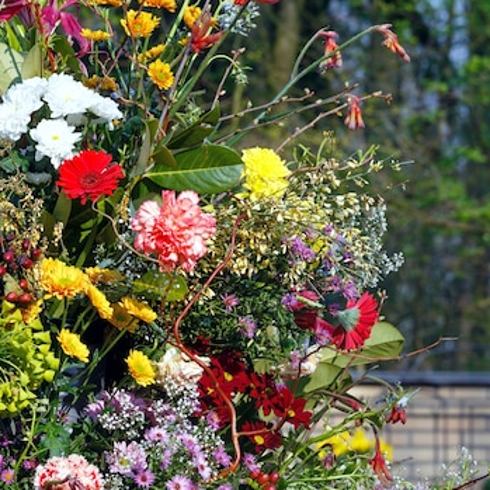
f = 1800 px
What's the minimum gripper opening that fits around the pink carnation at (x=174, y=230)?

around 0.07 m

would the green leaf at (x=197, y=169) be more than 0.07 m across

nope

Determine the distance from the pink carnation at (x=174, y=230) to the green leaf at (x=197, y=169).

around 0.10 m

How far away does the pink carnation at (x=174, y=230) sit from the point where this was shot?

around 1.64 m

